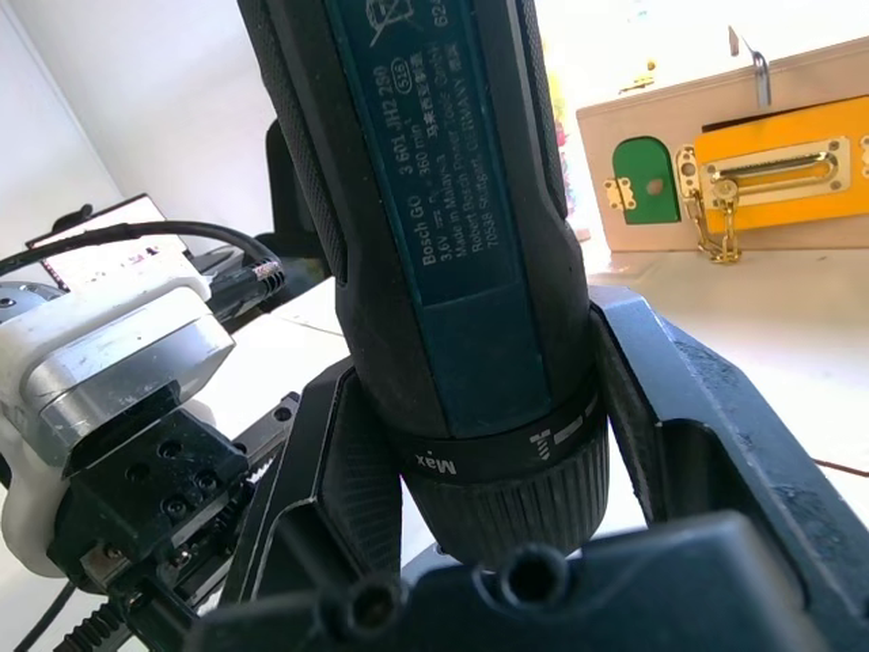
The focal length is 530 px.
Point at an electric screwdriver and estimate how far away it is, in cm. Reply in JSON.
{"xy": [412, 102], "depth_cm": 5.8}
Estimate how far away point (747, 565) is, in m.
0.042
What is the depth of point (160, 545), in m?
0.129
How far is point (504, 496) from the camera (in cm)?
7.8
